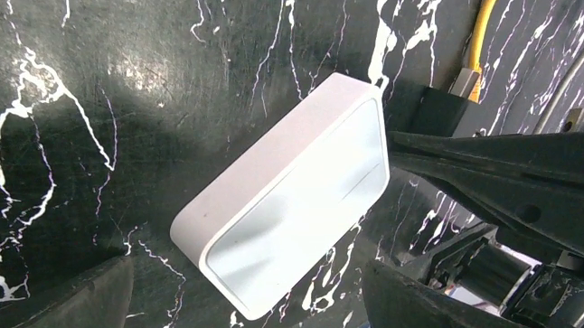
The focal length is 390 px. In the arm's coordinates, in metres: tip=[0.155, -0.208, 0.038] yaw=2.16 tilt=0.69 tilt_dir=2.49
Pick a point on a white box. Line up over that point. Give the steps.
White box: pixel (257, 229)
Spot straight below the gripper: (235, 257)
Offset right in the picture ≈ 0.011 m
Offset up in the picture ≈ 0.009 m
Picture right, in the arm's axes = (cos(yaw), sin(yaw)) = (cos(2.16), sin(2.16)) = (-0.556, 0.831)
Picture up, in the arm's axes = (-sin(yaw), cos(yaw)) = (-0.831, -0.556)
Move = offset right × picture right + offset up × picture up = 0.011 × (-0.556, 0.831) + 0.009 × (-0.831, -0.556) = (-0.014, 0.004) m
Target = tip + move = (0.155, -0.208) + (-0.014, 0.004) = (0.141, -0.204) m
Length of the move = √((-0.014)² + 0.004²) = 0.015 m
Lined up already (within 0.02 m)? 0.015 < 0.02, so yes
